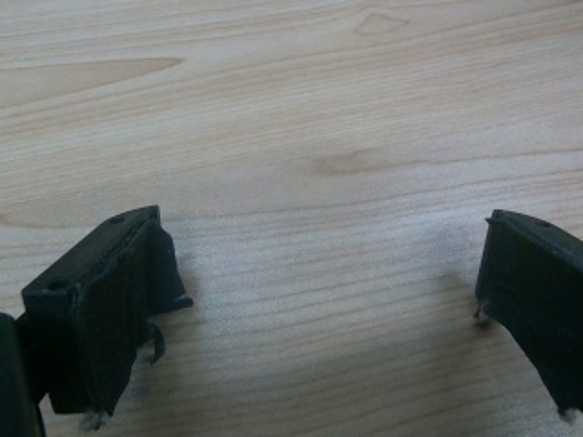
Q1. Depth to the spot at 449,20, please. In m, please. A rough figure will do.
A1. approx. 0.15 meters

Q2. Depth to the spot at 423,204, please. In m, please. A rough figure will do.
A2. approx. 0.12 meters

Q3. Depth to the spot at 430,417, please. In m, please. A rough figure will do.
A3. approx. 0.09 meters

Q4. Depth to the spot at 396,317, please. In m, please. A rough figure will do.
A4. approx. 0.10 meters

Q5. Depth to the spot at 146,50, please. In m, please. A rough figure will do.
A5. approx. 0.14 meters

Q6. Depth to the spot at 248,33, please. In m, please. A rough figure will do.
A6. approx. 0.15 meters

